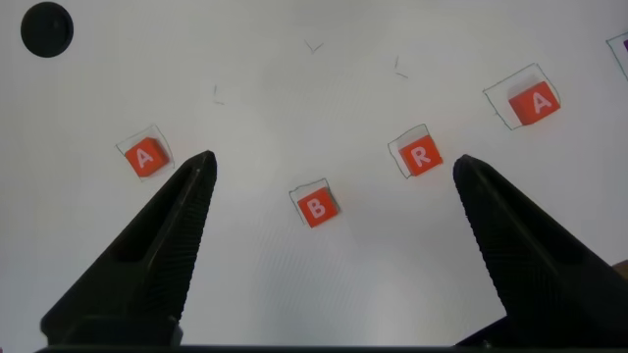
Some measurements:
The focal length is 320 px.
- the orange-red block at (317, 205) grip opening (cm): 3
